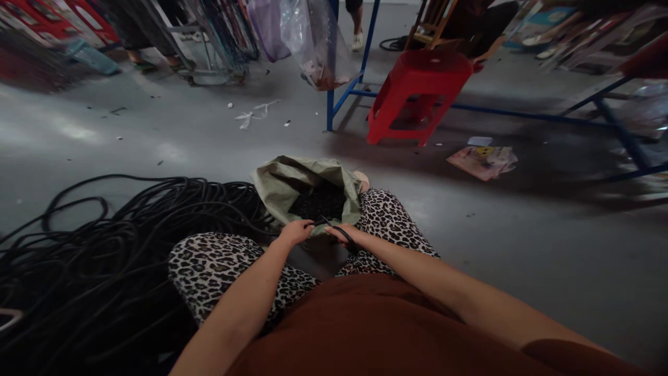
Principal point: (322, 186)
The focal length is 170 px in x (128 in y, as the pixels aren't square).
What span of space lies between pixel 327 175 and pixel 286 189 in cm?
18.8

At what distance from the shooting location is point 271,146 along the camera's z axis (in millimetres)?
1157

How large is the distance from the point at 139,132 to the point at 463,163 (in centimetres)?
220.1

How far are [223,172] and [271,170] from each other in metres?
0.562

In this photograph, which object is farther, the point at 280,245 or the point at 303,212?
the point at 303,212

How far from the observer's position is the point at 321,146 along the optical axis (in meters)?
1.135

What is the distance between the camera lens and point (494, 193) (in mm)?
929

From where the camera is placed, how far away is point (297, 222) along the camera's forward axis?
17.99 inches

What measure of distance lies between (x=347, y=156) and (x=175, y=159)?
114.6 cm

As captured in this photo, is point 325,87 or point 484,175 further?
point 484,175

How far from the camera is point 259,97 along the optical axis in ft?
4.719

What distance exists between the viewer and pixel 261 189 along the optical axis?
23.34 inches

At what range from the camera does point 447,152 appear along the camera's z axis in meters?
1.046

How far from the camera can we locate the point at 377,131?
3.251ft

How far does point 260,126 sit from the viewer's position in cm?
121.8

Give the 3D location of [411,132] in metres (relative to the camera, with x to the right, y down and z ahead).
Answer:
(0.537, -0.434, 0.994)

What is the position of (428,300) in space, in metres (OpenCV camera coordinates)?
(0.151, 0.214, 0.233)

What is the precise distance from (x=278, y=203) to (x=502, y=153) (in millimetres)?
1181

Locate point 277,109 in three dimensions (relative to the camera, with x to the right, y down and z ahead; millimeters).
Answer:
(-362, -825, 1320)

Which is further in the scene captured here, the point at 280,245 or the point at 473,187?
the point at 473,187

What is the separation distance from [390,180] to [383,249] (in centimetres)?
70.0

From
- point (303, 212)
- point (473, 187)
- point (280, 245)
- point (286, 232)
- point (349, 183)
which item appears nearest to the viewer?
point (280, 245)

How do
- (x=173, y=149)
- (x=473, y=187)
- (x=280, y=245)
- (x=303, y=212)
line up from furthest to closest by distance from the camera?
(x=173, y=149) → (x=473, y=187) → (x=303, y=212) → (x=280, y=245)
